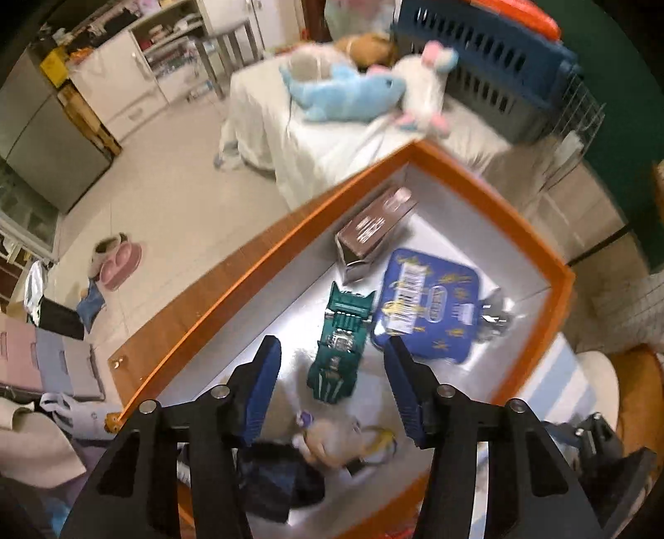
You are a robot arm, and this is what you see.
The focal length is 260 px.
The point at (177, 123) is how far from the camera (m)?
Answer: ~1.102 meters
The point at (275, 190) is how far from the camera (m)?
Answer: ~0.859 meters
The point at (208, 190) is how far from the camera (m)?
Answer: ~0.890 meters
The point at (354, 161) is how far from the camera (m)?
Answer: ~0.419 meters
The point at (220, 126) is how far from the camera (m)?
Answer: ~1.034 meters
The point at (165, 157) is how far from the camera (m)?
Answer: ~1.007 meters
